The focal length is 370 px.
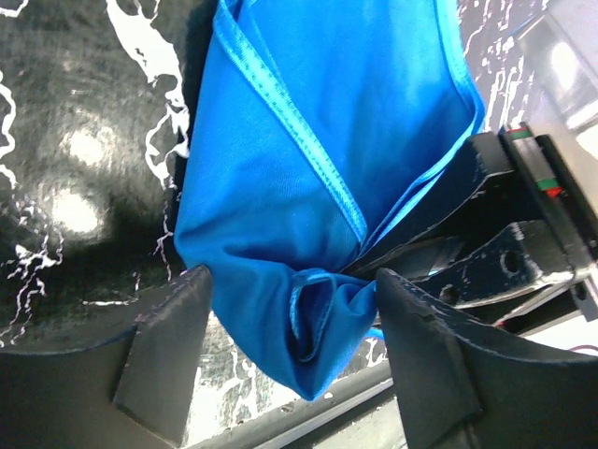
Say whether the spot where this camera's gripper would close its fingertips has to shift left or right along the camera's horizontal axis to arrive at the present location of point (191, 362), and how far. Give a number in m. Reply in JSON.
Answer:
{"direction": "left", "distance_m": 0.030}

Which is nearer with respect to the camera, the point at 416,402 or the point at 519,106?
the point at 416,402

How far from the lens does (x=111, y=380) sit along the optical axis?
2.47 inches

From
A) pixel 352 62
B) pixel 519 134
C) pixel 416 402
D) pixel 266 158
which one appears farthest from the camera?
pixel 352 62

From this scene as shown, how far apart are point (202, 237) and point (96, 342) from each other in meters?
0.080

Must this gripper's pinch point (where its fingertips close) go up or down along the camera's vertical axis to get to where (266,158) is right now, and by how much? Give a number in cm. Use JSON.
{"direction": "up", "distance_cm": 5.0}

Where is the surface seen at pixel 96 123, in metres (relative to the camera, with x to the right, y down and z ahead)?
(-0.069, -0.035, 0.122)

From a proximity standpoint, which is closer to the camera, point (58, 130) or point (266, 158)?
point (58, 130)

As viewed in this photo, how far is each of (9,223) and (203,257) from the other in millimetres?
64

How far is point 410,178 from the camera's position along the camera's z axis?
0.241m

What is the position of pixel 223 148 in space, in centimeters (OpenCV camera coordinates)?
(-3.1, -3.2, 14.7)

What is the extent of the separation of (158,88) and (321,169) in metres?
0.082

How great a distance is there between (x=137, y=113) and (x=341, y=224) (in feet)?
0.361

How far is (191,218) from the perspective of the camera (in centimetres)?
14.5

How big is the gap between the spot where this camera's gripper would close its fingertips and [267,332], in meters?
0.027

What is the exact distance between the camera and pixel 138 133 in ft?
0.432

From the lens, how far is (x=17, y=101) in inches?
4.18

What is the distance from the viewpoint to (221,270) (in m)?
0.151

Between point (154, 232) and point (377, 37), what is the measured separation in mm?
160

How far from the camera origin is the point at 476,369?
0.063 metres

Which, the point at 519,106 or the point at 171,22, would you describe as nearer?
the point at 171,22

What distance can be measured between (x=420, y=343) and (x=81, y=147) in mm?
120

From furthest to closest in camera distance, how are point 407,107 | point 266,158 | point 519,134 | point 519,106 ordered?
point 519,106 → point 407,107 → point 266,158 → point 519,134

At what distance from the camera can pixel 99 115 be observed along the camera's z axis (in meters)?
0.121

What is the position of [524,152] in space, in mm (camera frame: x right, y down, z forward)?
(82, -28, 131)

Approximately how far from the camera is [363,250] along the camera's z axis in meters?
0.206

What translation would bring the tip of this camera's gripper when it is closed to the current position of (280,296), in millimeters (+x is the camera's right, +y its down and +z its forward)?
(-6, 9, 2)
